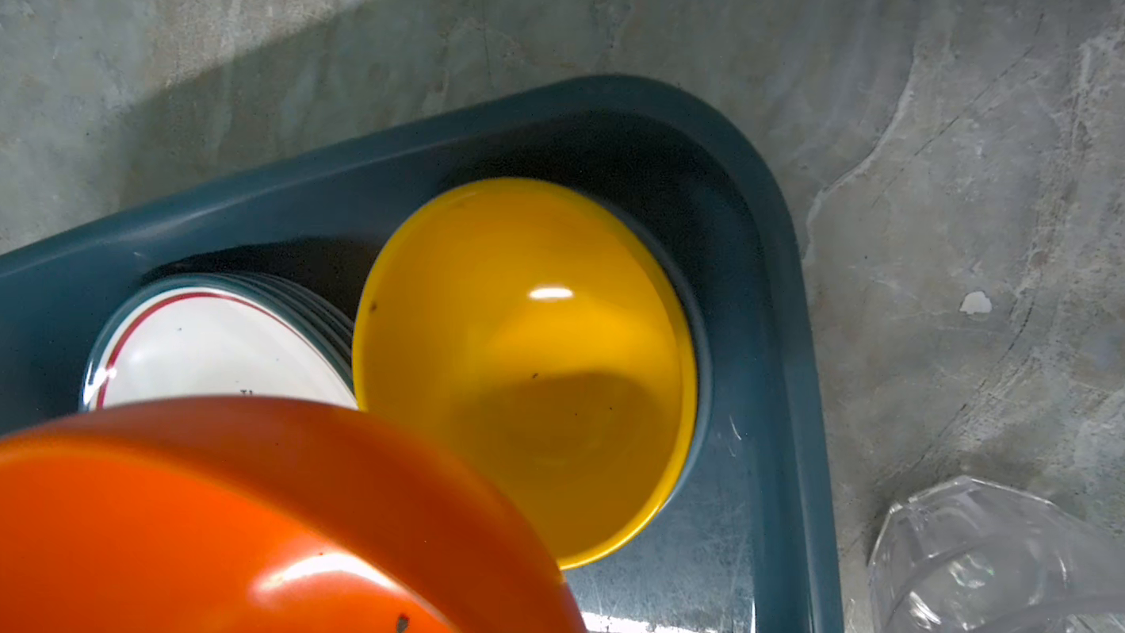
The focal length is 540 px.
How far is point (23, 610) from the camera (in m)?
0.091
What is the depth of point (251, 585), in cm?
11.6
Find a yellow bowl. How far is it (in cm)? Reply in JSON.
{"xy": [521, 330], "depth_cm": 17.9}
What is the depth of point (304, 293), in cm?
21.9
